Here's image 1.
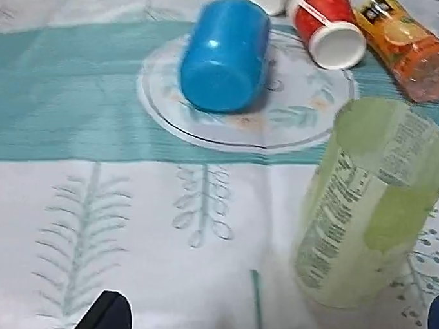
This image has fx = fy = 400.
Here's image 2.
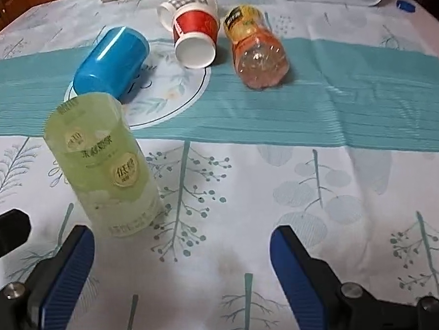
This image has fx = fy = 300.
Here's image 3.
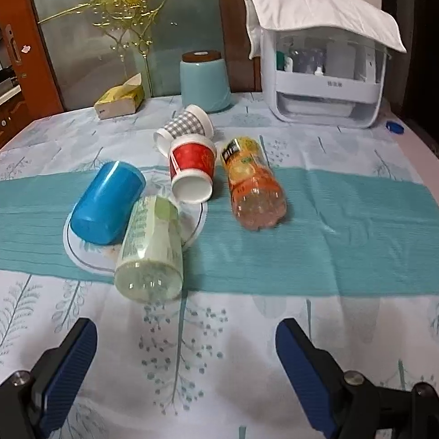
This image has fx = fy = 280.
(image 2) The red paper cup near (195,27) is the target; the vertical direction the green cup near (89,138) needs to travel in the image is up.
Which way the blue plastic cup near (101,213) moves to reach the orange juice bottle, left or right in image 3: right.
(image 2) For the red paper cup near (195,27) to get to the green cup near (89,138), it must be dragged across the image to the left.
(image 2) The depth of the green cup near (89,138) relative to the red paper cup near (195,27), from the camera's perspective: closer.
